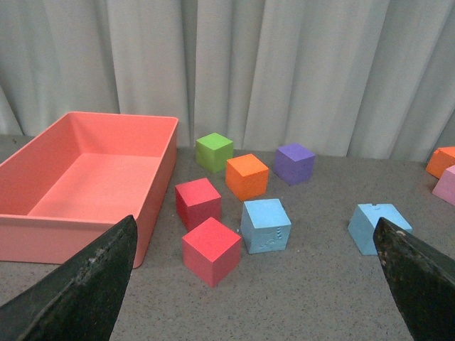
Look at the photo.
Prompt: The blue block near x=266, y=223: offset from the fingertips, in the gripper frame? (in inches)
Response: 2.0 right, 8.0 down, 9.9 forward

